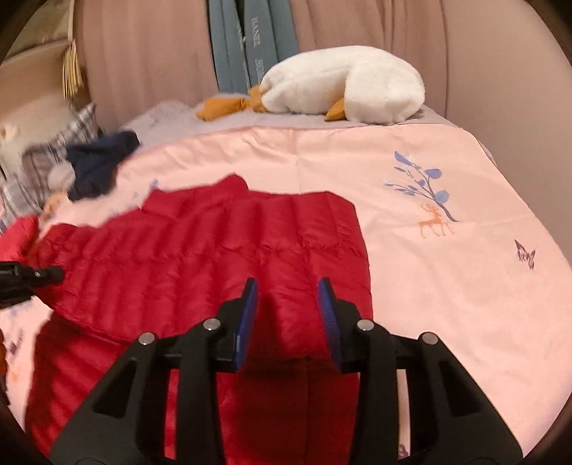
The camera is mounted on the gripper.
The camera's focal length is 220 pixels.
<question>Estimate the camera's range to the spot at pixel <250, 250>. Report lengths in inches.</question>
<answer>roughly 8.1 in</answer>
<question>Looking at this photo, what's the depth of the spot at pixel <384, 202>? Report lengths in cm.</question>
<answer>roughly 30.4 cm</answer>
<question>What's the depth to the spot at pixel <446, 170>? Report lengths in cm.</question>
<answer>roughly 37.2 cm</answer>
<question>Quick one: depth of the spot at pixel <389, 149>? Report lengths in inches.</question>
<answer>roughly 16.9 in</answer>
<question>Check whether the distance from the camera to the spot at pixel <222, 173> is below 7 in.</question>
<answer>no</answer>
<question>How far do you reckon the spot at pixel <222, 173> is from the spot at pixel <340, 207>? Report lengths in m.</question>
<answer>roughly 0.292 m</answer>
